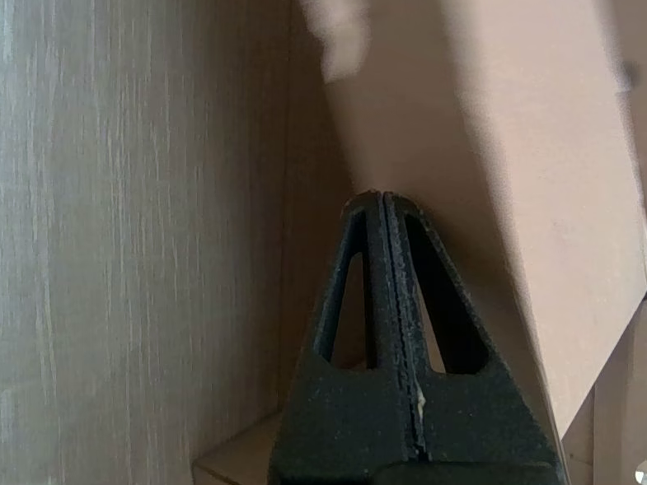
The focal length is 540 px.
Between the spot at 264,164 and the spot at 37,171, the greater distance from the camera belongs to the spot at 264,164.
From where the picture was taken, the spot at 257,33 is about 248 millimetres away.
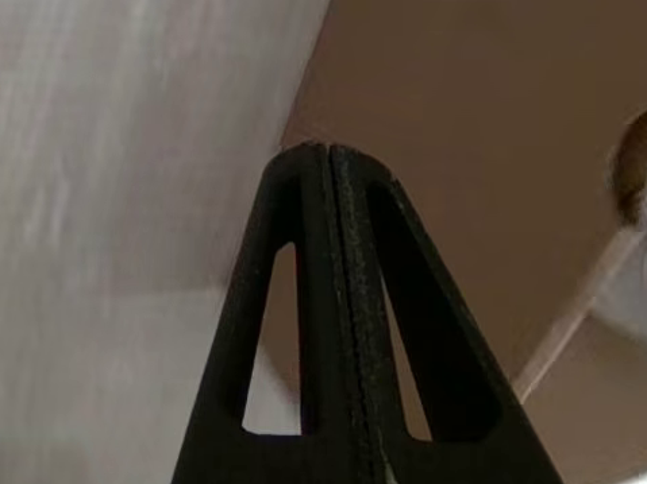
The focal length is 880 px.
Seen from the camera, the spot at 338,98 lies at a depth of 243 millimetres.
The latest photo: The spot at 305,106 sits 257 millimetres from the camera.
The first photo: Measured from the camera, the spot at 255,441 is 236 millimetres away.
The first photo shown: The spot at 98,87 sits 190 millimetres from the camera.
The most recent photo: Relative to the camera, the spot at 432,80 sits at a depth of 212 millimetres.
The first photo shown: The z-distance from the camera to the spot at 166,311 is 213 millimetres.
